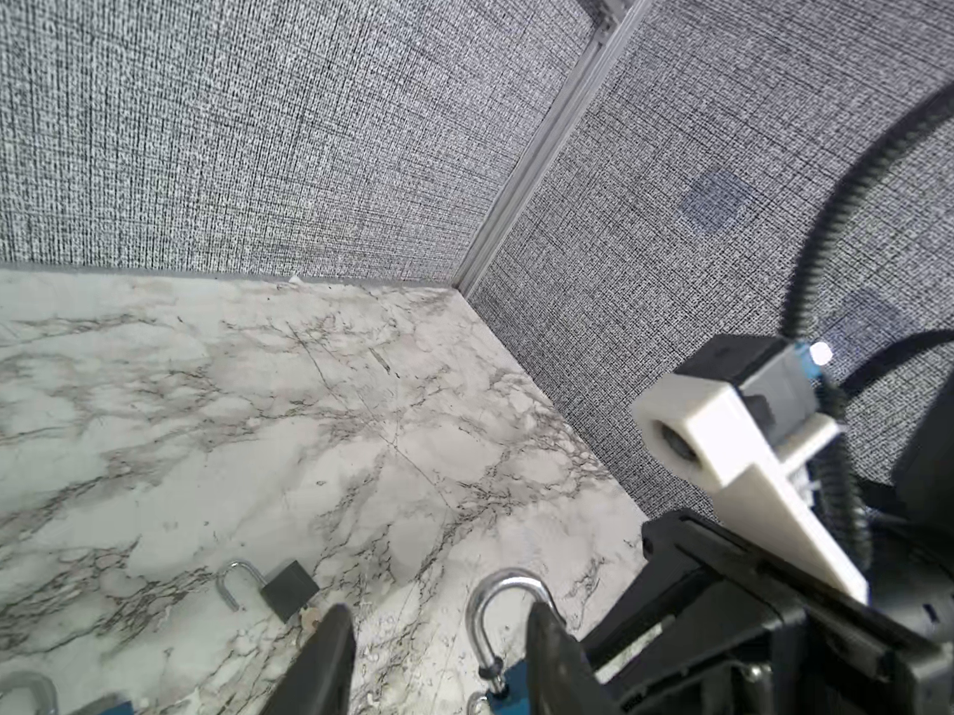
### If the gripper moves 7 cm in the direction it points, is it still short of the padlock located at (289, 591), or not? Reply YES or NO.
YES

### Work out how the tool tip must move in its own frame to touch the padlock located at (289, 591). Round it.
Left: 4 in, down: 7 in, forward: 6 in

